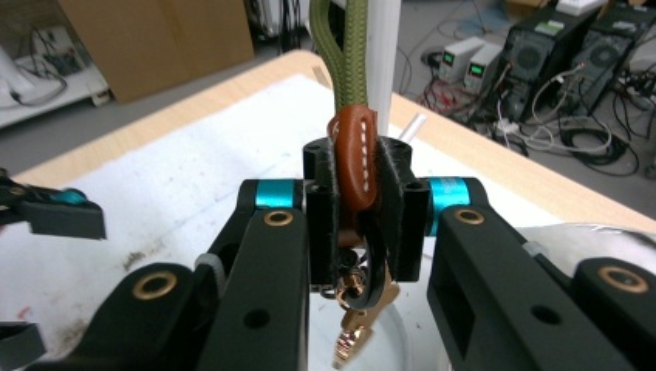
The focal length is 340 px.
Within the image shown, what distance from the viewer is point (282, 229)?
0.231ft

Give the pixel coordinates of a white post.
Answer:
[386,53]

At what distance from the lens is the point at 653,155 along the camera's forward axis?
123.7 centimetres

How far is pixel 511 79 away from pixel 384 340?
140.4 cm

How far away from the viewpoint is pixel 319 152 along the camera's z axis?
10.5cm

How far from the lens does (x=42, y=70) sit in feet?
5.41

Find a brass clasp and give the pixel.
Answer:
(351,331)

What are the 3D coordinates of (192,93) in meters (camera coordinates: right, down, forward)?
(-0.679, -0.462, 1.689)

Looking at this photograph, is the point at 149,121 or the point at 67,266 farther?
the point at 149,121

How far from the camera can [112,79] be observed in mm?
1545

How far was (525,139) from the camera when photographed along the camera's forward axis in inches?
52.33

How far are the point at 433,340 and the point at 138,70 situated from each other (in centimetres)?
179.8

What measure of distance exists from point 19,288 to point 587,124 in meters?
1.72

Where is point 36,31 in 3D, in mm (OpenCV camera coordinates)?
(-1427, -753, 1640)

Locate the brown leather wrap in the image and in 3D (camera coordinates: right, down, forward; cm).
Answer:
(353,173), at (0.8, -0.3, 10.4)

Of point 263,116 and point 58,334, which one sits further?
point 263,116

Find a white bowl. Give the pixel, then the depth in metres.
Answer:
(390, 345), 0.220 metres

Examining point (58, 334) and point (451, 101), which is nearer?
point (58, 334)

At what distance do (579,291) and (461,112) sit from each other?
156.3cm

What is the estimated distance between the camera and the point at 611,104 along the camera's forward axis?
1.46m

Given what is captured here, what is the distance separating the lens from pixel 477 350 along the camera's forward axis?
0.06 m
